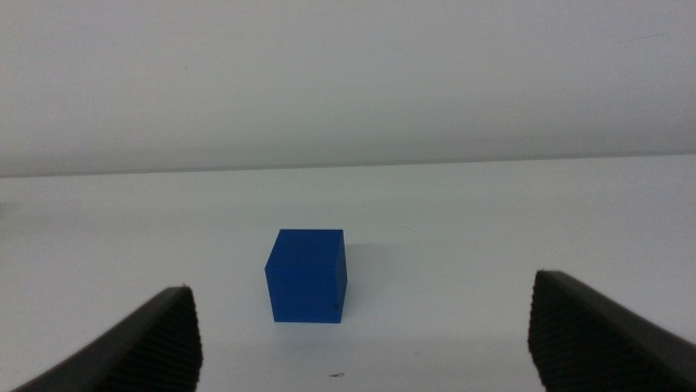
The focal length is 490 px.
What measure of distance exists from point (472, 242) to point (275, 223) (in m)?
0.187

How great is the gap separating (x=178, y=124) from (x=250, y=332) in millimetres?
376

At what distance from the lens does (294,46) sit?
58.6 centimetres

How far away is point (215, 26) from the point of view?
0.576 metres

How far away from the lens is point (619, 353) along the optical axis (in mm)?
83

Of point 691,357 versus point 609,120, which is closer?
point 691,357

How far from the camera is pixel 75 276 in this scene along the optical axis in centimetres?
42.2

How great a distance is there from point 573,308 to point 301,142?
571 millimetres

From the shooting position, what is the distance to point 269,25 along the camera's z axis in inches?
22.58

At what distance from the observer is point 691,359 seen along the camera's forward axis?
7.5cm

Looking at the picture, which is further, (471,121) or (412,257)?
(471,121)

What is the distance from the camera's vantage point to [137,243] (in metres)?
0.461

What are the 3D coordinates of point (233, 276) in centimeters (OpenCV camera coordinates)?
(-9.5, 6.7, 40.9)

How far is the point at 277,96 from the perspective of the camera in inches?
24.36

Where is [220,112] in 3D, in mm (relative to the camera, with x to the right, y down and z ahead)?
(-164, -105, 631)

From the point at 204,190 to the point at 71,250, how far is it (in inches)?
5.72

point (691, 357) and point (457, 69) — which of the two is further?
point (457, 69)
